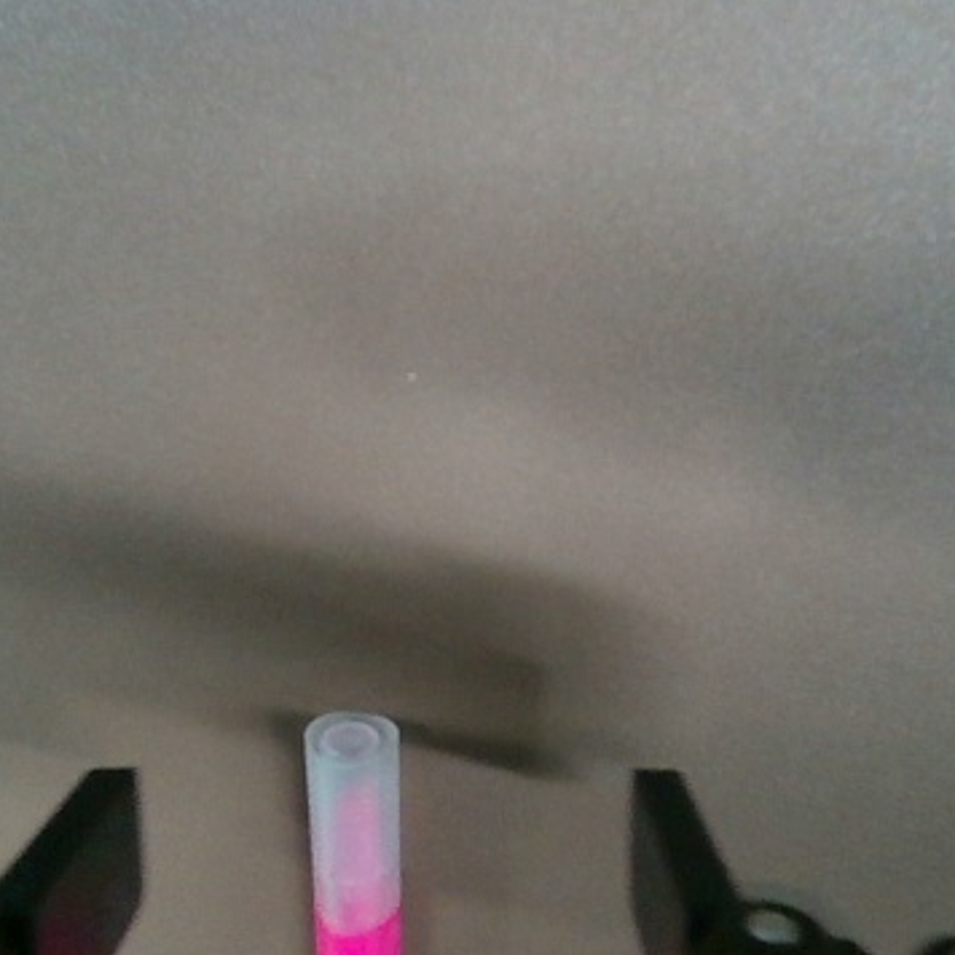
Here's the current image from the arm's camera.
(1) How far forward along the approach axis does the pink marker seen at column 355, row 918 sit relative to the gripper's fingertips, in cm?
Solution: approximately 1.3 cm
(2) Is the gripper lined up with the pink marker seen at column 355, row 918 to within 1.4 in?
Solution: yes
